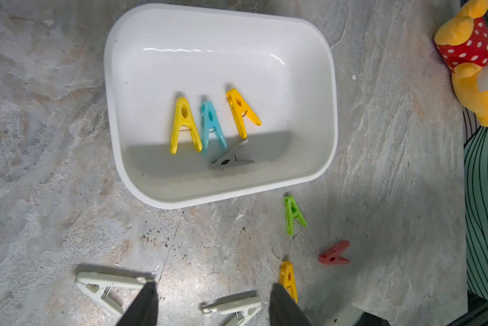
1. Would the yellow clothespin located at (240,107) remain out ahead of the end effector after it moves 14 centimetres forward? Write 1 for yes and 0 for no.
1
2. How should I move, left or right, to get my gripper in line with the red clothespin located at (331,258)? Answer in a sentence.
Relative to my fingers, the red clothespin located at (331,258) is on my right.
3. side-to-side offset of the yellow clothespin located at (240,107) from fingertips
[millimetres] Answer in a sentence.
The arm's lateral step to align the jaws with the yellow clothespin located at (240,107) is 32 millimetres right.
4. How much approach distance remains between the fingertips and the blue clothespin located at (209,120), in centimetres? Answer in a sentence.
Ignoring sideways offset, the blue clothespin located at (209,120) is ahead of the fingertips along the gripper's pointing direction by 21.4 centimetres.
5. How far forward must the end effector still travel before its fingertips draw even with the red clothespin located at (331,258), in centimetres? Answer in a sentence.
Looking down the gripper's axis, the fingertips are behind the red clothespin located at (331,258) by 20.2 centimetres.
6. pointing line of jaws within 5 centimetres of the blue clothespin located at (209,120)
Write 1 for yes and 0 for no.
1
